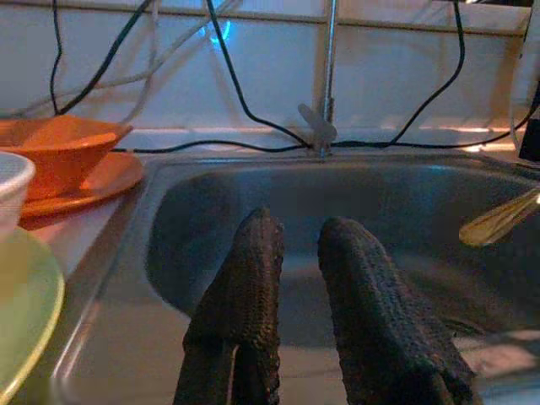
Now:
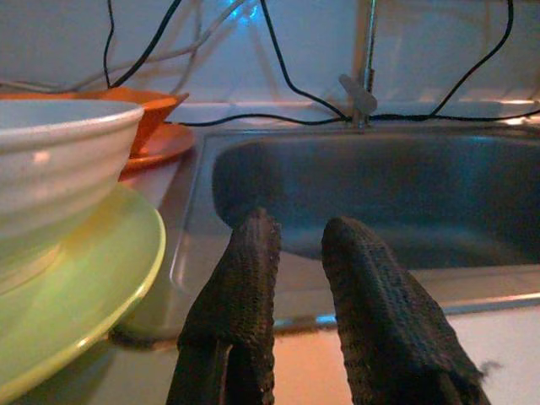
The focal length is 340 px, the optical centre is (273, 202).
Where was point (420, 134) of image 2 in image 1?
[380, 163]
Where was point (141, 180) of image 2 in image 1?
[72, 224]
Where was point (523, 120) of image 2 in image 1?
[480, 148]
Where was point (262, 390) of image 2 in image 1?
on the gripper
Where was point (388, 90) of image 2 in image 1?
[350, 118]
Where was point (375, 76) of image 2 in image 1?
[335, 105]
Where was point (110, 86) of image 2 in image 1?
[57, 112]
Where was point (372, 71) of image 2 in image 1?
[332, 100]
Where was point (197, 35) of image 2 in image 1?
[152, 61]
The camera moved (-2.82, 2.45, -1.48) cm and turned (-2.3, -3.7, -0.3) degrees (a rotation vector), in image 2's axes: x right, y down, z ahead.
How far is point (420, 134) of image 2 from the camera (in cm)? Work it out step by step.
Match in image 1: (380, 163)
Lens distortion: small
Without the rotation = (380, 163) rotated by (2.3, 3.7, 0.3) degrees = (406, 149)
Parallax in y = 149 - 134 = 15 px
Pixels from centre = 149 - 202 = -53 px
Depth = (focal length * move down - pixels from centre * move ahead) / parallax = (340 * 2.45 - (-53) * (-1.48)) / 15 = (833 - 78.44) / 15 = 754.56 / 15 = 50.3 cm
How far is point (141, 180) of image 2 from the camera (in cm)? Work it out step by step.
Match in image 1: (72, 224)
Lens distortion: small
Without the rotation = (72, 224) rotated by (2.3, 3.7, 0.3) degrees = (101, 209)
Parallax in x = 101 - 141 = -40 px
Pixels from centre = 101 - 273 = -172 px
Depth = (focal length * move right - pixels from centre * move ahead) / parallax = (340 * (-2.82) - (-172) * (-1.48)) / (-40) = (-958.8 - 254.56) / (-40) = -1213.36 / (-40) = 30.3 cm
